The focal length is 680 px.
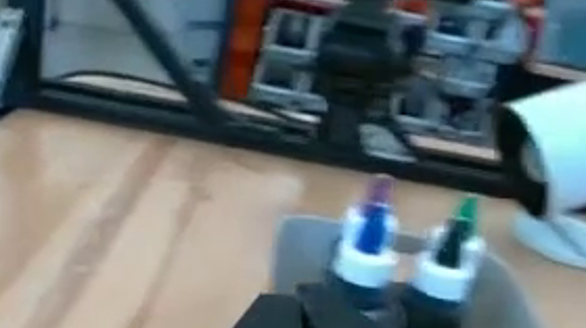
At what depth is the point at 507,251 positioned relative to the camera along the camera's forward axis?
629 mm

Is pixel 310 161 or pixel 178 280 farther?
pixel 310 161

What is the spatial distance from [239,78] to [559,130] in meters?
2.167

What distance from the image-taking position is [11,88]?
2.393ft

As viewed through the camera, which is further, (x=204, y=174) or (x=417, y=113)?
(x=417, y=113)

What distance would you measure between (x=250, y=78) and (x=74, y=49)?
1.167 metres

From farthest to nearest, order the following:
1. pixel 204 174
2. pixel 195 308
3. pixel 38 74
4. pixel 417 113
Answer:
1. pixel 417 113
2. pixel 38 74
3. pixel 204 174
4. pixel 195 308

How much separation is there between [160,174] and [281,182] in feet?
0.400

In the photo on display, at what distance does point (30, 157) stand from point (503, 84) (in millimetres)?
1942

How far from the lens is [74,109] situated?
2.457ft

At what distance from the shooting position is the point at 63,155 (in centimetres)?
63.7

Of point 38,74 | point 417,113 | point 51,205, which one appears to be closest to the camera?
point 51,205

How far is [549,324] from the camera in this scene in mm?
521

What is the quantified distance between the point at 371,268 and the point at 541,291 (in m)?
0.283

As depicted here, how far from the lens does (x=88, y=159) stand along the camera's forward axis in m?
0.637

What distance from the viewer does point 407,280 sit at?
365mm

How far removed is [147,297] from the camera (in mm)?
442

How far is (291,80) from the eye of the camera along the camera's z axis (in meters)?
2.584

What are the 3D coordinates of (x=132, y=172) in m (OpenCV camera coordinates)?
(-0.152, 0.008, 0.630)

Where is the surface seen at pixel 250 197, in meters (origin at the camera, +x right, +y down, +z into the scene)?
(-0.041, 0.031, 0.631)

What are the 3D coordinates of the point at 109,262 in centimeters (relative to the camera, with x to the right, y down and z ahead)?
(-13.2, 7.0, 47.4)

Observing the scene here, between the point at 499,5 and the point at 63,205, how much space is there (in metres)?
1.964

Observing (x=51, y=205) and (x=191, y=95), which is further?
(x=191, y=95)
